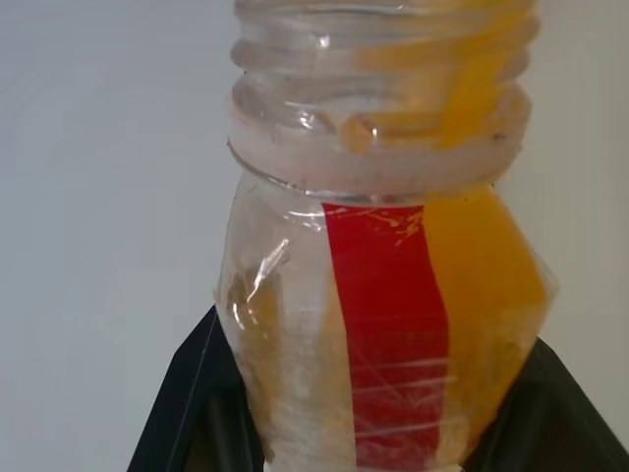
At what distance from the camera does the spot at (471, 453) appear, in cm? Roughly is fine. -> about 7 centimetres
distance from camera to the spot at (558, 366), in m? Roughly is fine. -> about 0.07 metres
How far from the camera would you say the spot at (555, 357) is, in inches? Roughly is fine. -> about 3 inches
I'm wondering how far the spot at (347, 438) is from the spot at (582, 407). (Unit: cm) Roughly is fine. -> about 4 centimetres
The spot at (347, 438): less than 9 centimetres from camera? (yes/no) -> yes
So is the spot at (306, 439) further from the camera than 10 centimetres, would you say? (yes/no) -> no
